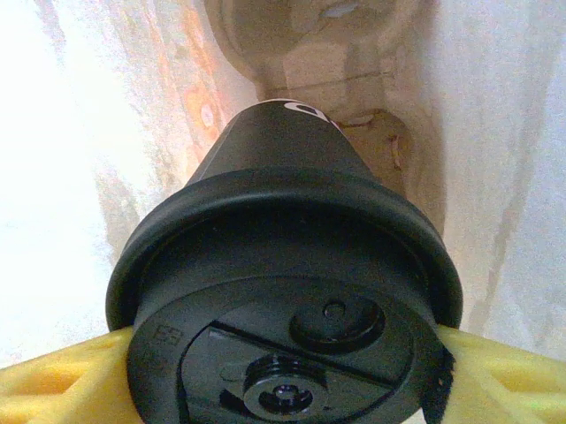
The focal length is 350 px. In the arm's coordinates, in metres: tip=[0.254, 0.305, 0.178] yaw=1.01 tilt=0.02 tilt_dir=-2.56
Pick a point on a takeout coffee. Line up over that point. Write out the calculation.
Takeout coffee: pixel (283, 221)
Going straight down, the gripper lands at: (284, 344)
Offset right in the image ~ 0.000 m
Offset up in the image ~ 0.040 m
Image right, in the arm's axes = (cos(yaw), sin(yaw)) = (cos(1.01), sin(1.01)) = (0.532, 0.847)
Image up, in the arm's axes = (-sin(yaw), cos(yaw)) = (-0.847, 0.532)
Move = offset right * image right + offset up * image up = 0.000 * (0.532, 0.847) + 0.040 * (-0.847, 0.532) = (-0.034, 0.021) m
Goal = tip + move = (0.254, 0.305) + (-0.034, 0.021) = (0.220, 0.326) m
Distance to move = sqrt((-0.034)**2 + 0.021**2) = 0.040 m
Lined up before the move (within 0.02 m)? 0.040 >= 0.02, so no
